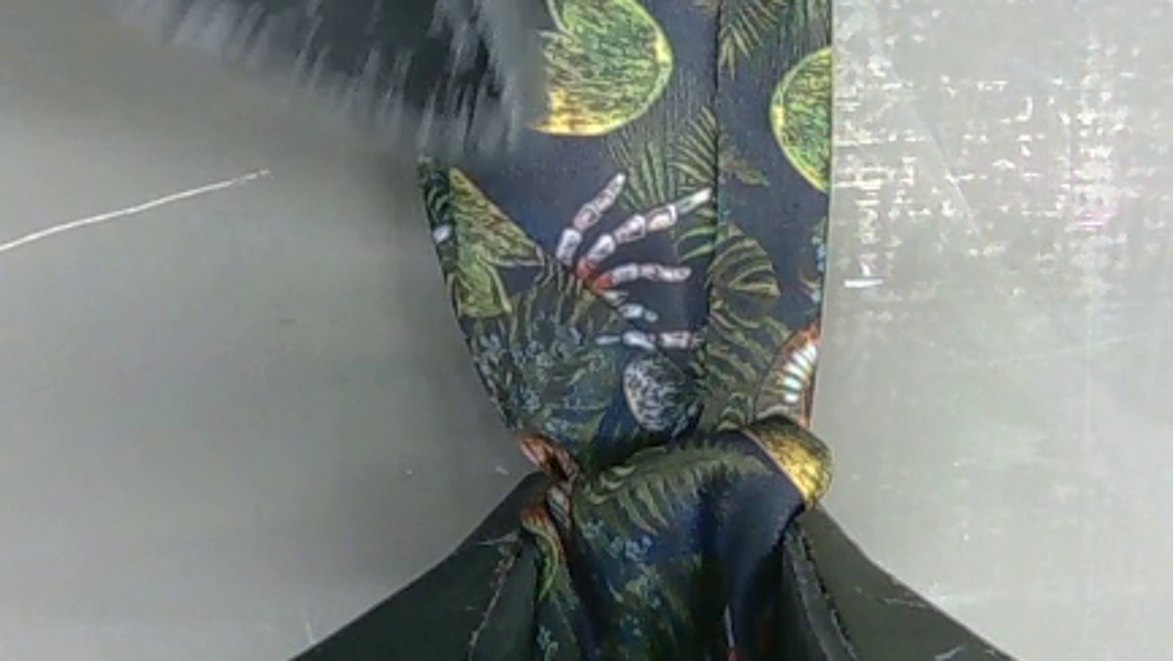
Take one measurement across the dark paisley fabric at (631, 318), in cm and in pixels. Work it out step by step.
True size ≈ 4.6 cm
Endpoints: (459, 318), (819, 318)
Size in the image = 819 − 459 = 360 px
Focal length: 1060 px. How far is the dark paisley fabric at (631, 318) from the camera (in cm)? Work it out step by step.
Distance from the camera = focal length × true size / size in the image = 1060 × 4.6 / 360 = 13.5 cm
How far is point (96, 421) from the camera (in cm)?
15.0
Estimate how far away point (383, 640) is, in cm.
8.8
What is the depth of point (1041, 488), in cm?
15.1
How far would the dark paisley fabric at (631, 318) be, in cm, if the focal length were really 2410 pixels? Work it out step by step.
Distance from the camera = focal length × true size / size in the image = 2410 × 4.6 / 360 = 30.8 cm
